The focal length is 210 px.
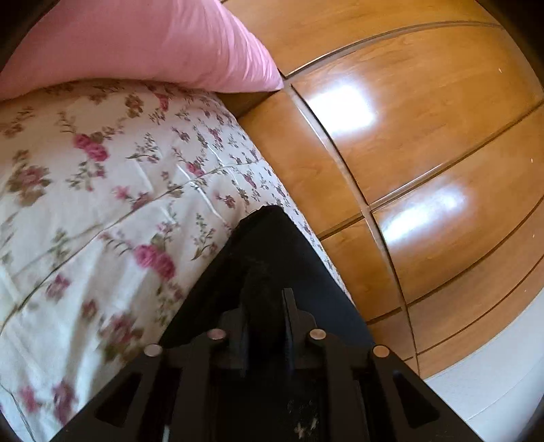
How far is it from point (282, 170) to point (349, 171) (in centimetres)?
16.0

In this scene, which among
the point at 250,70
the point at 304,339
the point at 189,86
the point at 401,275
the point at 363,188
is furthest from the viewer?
the point at 401,275

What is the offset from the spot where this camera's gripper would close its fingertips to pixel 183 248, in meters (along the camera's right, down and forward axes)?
(-0.056, -0.026, 0.000)

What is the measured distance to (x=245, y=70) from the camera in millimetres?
248

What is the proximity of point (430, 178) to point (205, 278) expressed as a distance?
0.564 meters

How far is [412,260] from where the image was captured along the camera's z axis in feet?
1.665

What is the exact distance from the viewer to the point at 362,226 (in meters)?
0.500

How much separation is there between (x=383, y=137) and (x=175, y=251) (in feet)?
1.617

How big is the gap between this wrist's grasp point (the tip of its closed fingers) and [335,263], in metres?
0.467

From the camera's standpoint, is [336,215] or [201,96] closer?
[201,96]

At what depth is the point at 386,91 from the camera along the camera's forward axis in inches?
13.51

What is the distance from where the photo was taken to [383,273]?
542mm

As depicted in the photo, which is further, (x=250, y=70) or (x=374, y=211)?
(x=374, y=211)

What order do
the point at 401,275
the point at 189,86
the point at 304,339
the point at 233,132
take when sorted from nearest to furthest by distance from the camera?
the point at 304,339, the point at 189,86, the point at 233,132, the point at 401,275

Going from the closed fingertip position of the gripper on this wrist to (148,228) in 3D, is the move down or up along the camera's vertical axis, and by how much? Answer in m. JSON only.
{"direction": "up", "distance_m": 0.038}

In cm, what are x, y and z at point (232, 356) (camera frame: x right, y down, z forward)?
(-1.3, 4.5, 6.7)

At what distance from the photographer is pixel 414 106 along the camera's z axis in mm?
339

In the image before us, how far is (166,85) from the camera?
0.187 m

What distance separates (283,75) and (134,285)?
0.505 meters

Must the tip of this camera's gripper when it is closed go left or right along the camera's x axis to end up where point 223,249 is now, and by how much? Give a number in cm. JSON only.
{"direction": "left", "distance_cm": 3.5}

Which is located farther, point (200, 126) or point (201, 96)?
point (201, 96)

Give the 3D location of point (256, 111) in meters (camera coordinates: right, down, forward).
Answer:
(-0.027, -0.294, 0.433)

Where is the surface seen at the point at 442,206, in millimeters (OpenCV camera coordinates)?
(480, -79, 422)

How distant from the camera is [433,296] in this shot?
536mm

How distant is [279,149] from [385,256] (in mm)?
407

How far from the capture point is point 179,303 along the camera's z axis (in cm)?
10.6

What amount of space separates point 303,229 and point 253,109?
1.006 ft
